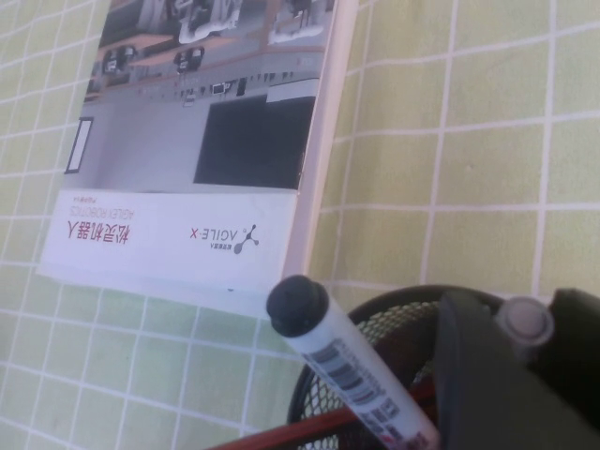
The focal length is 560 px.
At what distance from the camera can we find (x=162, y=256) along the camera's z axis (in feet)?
1.084

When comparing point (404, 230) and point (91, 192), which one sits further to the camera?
point (91, 192)

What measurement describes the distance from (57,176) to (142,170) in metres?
0.150

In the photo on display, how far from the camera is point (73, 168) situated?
1.331 feet

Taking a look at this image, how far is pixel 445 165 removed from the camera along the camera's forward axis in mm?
271

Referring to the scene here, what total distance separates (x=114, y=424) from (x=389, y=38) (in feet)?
0.931

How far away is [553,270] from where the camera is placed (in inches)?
9.12

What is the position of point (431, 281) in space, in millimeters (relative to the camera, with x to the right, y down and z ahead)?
(64, 23, 260)

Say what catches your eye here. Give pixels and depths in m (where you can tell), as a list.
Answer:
- black cap [298,307]: 0.133 m
- grey-capped pen [524,321]
- white AgileX brochure [187,140]: 0.342 m

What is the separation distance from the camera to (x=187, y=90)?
35.4cm

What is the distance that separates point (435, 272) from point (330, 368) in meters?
0.135

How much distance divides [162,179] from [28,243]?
19.2cm

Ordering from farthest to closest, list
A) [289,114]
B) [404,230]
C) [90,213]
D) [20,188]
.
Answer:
1. [20,188]
2. [90,213]
3. [289,114]
4. [404,230]

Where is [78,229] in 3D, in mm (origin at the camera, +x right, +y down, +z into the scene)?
(-144, -1, 385)

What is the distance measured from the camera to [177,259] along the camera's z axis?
1.057 ft

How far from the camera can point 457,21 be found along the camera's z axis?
0.942 feet

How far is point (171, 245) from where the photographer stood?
328mm

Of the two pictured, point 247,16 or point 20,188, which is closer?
point 247,16
